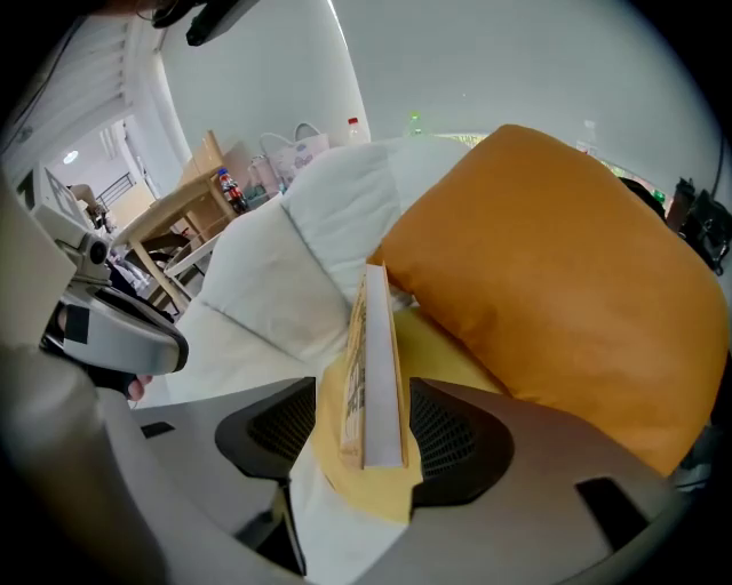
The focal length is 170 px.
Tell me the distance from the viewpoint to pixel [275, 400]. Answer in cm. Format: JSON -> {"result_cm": 5.7}
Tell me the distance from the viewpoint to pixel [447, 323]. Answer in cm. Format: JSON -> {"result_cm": 19.9}
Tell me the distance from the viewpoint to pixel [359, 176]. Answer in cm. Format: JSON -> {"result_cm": 28.6}
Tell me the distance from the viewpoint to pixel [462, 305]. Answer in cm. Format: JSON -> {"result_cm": 16.6}
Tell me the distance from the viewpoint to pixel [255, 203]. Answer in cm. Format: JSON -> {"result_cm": 85.0}
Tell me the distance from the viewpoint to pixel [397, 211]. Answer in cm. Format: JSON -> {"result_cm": 30.3}
